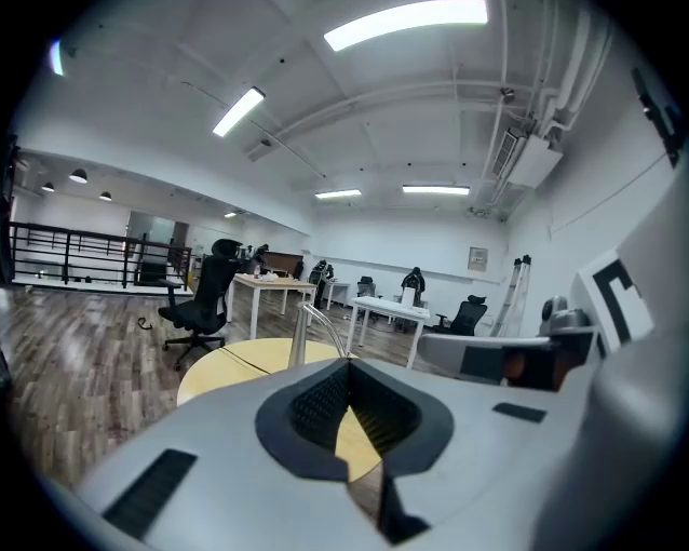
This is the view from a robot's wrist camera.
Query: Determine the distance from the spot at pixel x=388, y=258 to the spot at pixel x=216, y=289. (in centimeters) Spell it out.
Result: Three hundred ninety-eight centimetres
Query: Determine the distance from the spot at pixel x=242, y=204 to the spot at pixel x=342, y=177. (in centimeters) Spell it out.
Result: Two hundred sixty-one centimetres
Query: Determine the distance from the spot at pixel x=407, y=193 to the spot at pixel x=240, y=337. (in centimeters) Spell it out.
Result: Four hundred fifty-four centimetres
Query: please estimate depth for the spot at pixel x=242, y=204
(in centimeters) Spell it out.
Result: Three hundred fifty-one centimetres
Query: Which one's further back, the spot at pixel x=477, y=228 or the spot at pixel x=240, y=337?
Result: The spot at pixel x=477, y=228
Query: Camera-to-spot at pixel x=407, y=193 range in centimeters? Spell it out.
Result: Three hundred seventy-three centimetres
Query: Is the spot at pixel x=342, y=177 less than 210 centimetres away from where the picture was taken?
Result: No
